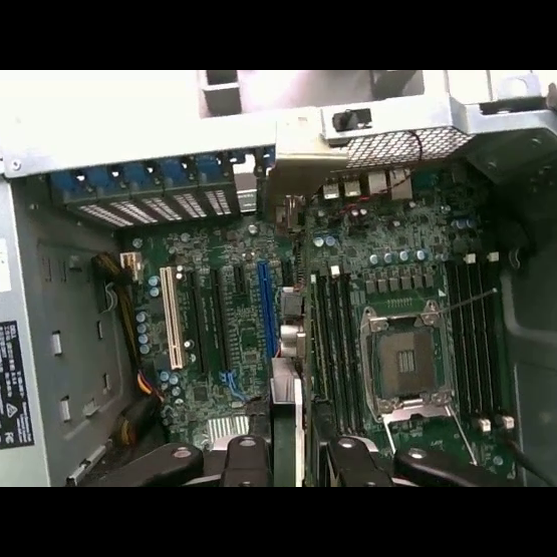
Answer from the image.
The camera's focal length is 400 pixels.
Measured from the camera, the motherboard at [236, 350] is 0.340 meters away.
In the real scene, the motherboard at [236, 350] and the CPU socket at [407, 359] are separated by 0.149 meters, point to point.
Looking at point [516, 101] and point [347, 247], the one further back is point [347, 247].
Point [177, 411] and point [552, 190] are 0.335 meters apart.
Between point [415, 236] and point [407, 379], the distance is 0.125 meters.
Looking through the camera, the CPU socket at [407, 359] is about 0.346 meters away.
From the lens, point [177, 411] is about 0.336 meters away.
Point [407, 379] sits 0.345 meters from the camera.
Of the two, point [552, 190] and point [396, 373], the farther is point [396, 373].
